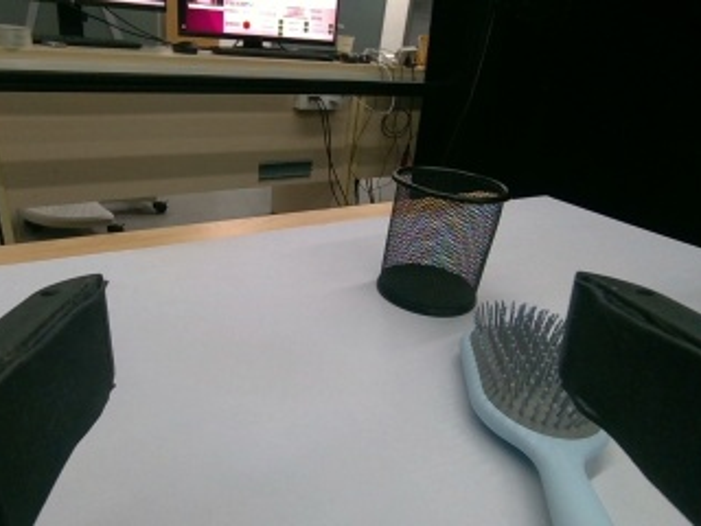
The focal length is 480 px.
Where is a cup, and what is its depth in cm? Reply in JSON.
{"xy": [447, 202], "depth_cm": 33.4}
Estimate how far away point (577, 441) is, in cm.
22.9
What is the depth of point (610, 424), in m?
0.078
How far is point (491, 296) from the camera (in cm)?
40.4
